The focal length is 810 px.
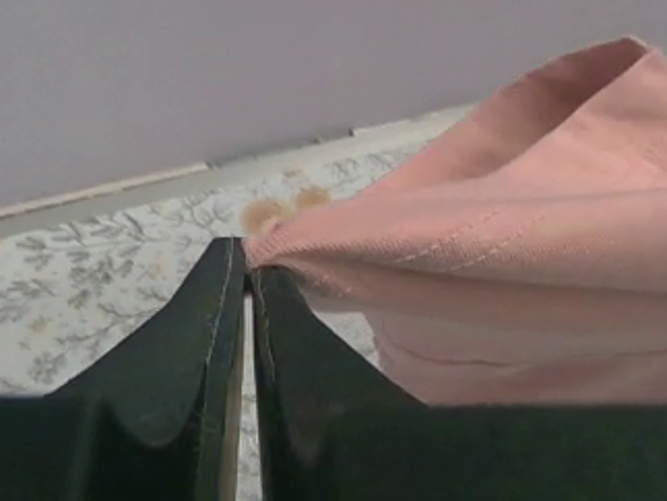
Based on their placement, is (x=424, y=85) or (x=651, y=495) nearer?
(x=651, y=495)

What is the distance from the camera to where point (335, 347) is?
96 millimetres

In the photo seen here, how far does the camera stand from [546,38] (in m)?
0.666

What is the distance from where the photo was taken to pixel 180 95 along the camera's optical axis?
59.6 centimetres

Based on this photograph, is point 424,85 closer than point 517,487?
No

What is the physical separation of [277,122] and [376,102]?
3.37 inches

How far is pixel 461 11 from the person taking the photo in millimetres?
606

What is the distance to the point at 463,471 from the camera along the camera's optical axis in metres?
0.033

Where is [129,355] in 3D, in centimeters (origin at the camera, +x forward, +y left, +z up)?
(9.0, 2.3, -1.2)

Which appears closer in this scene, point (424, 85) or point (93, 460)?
point (93, 460)

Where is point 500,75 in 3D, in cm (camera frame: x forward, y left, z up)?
(69.4, -14.2, 15.0)

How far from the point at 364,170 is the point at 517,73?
159 mm

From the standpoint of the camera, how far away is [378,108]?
2.247 feet

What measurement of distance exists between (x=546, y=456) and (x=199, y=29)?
21.30 inches

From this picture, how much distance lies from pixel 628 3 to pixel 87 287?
0.484 metres

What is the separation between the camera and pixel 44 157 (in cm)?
61.4

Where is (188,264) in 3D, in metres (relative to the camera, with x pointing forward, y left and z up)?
(0.628, 0.113, -0.011)

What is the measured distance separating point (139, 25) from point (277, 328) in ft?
1.531

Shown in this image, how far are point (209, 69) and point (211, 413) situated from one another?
529 mm

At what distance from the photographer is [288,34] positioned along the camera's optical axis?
572 mm

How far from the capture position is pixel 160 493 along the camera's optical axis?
0.048 m
